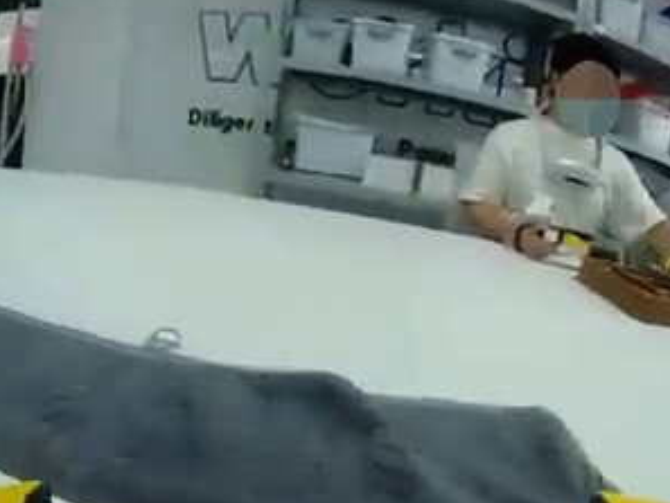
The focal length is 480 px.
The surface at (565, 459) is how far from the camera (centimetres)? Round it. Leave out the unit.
31

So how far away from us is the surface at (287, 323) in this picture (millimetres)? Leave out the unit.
509

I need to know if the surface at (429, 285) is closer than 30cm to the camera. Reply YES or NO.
NO

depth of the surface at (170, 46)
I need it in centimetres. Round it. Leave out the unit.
269

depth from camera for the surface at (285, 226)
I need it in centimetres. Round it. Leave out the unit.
98

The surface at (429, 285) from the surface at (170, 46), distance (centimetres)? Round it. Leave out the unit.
264

